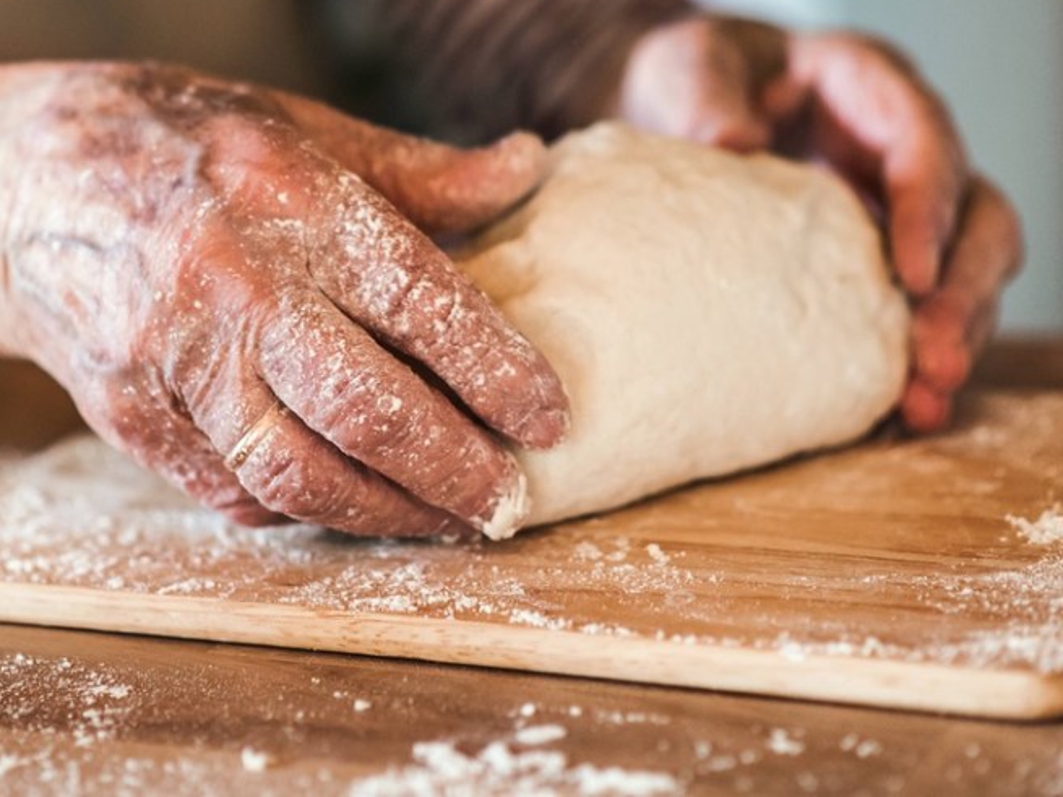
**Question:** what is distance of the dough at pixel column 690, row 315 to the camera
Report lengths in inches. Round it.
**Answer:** 24 in

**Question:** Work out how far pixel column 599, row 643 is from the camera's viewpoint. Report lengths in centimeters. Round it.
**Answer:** 52 cm

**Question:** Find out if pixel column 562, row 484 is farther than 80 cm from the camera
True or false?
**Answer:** false

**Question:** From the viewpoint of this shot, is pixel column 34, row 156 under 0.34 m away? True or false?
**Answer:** false

